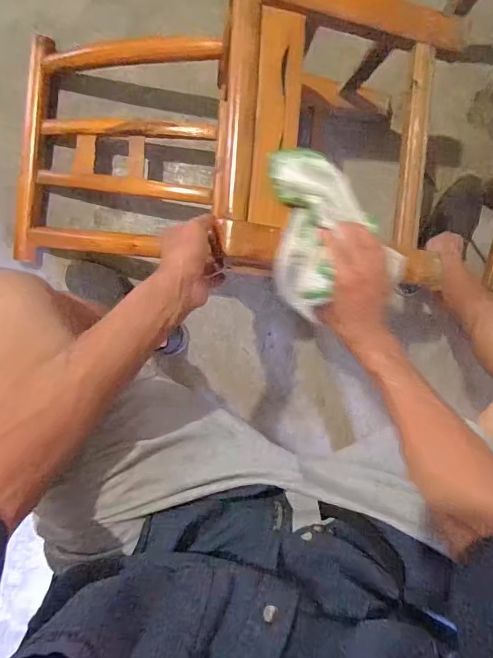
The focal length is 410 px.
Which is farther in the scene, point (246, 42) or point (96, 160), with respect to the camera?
point (96, 160)

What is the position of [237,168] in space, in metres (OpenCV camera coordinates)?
(-0.010, -0.206, 0.526)

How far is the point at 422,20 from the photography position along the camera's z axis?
527mm

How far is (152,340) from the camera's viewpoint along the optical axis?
0.400m

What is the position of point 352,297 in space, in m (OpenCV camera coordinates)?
(0.125, -0.038, 0.471)

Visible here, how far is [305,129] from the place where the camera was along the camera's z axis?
785 mm

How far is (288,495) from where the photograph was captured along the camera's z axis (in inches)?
18.41

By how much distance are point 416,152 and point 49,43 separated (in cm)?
73.7

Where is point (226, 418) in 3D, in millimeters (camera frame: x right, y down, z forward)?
(-25, 118, 551)

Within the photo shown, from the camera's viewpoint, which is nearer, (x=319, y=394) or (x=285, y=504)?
(x=285, y=504)

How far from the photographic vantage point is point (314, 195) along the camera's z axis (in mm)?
518

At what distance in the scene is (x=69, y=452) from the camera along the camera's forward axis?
35.5 cm

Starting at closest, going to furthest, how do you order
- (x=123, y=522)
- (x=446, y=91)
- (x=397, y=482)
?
(x=123, y=522), (x=397, y=482), (x=446, y=91)

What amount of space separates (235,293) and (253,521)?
1.577ft

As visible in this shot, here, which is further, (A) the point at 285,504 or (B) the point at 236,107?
(B) the point at 236,107

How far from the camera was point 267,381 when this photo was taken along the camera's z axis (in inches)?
33.70

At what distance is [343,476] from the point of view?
48.4 cm

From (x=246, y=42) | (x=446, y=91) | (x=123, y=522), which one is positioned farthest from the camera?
(x=446, y=91)

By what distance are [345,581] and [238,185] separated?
46.2 cm

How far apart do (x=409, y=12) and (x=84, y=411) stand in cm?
62.8

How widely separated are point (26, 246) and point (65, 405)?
583mm

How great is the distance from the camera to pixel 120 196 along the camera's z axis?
2.661ft

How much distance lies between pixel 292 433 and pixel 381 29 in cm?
70.6
